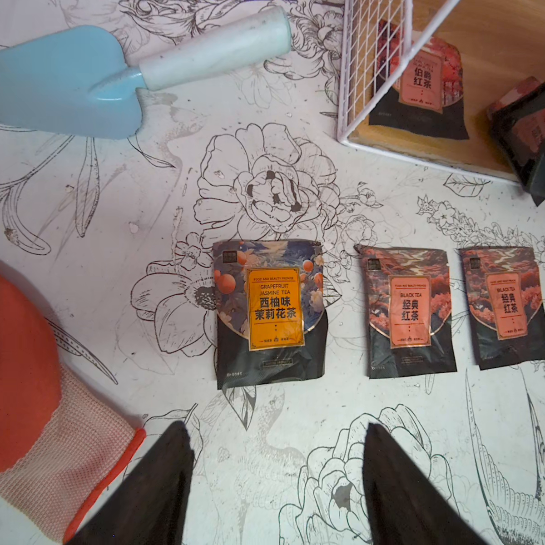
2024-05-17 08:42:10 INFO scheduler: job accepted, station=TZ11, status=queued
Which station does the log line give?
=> Station TZ11
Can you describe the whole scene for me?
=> A row of three tea packets lies on a white surface with a floral line pattern, with the dark gripper fingers visible at the bottom. A light blue trowel is at the upper left, and a white wire basket with more packets is at the upper right. Something red and orange with a mesh-like fabric part sits at the left edge.
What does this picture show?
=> It shows a gripper's view of several tea packets, a trowel and a wire basket on a floral-patterned surface.
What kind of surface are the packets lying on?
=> They are lying on a white surface printed with line drawings of flowers and leaves.
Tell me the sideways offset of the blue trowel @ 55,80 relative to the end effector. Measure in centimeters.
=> 13.9 centimetres to the left
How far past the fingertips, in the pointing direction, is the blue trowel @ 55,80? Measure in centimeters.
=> 15.7 centimetres
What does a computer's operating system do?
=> It manages the computer's hardware and lets other programs run on it.
